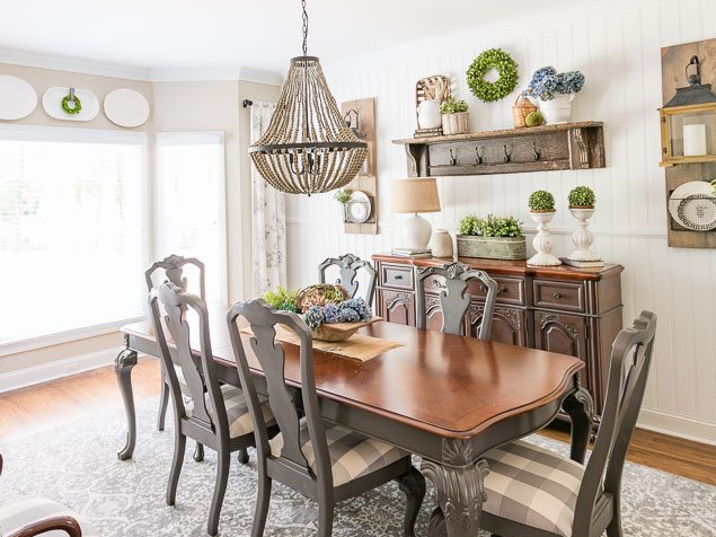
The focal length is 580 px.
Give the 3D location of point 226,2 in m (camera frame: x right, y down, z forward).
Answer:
(-0.83, -1.67, 3.66)

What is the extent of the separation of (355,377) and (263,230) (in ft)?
11.6

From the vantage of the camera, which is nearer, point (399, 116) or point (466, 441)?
point (466, 441)

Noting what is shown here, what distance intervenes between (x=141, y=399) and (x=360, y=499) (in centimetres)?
222

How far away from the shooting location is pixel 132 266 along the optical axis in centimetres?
539

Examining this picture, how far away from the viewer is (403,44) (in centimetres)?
483

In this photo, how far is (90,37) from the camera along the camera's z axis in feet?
14.0

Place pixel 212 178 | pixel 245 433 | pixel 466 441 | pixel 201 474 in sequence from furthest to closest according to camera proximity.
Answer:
1. pixel 212 178
2. pixel 201 474
3. pixel 245 433
4. pixel 466 441

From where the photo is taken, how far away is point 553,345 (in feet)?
12.2

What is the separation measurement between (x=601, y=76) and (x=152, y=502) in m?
3.70

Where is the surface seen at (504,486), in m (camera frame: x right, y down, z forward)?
(0.49, 0.74, 1.99)

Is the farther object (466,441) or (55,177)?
(55,177)

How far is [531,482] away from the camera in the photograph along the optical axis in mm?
2005

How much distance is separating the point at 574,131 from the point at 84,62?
13.1 feet

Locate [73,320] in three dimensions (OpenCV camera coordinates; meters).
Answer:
(-2.54, 0.47, 5.07)

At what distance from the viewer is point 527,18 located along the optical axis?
4158mm

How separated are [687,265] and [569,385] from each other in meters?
1.81

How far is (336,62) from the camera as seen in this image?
5.37 metres

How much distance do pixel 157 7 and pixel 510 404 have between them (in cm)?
325

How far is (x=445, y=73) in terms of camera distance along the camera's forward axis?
15.2 feet

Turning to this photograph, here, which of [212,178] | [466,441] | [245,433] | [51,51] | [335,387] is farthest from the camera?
[212,178]

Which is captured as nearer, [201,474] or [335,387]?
[335,387]

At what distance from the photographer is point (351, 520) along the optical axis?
268 centimetres
